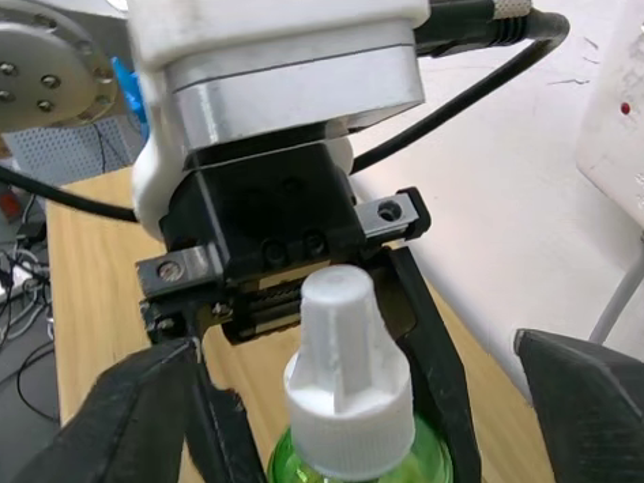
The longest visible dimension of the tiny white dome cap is 4.1 cm.
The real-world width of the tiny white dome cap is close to 2.4 cm.
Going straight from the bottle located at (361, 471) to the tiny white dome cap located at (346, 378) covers 2.0 cm.
